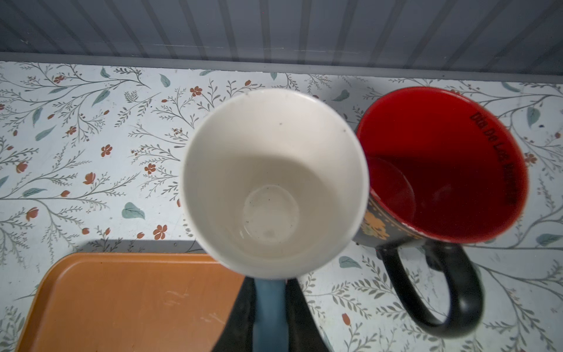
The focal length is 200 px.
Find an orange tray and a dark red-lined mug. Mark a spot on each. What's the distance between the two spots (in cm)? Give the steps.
Orange tray: pixel (122, 302), depth ~ 20.4 cm
Dark red-lined mug: pixel (448, 175), depth ~ 17.4 cm
Offset in the image plane ~ 33.5 cm
Depth offset = 20.4 - 17.4 = 3.0 cm
Total distance = sqrt(offset in the image plane**2 + depth offset**2) = sqrt(33.5**2 + 3.0**2) = 33.6 cm
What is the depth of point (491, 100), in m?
0.266
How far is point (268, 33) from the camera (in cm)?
29.5
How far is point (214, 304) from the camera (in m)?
0.199
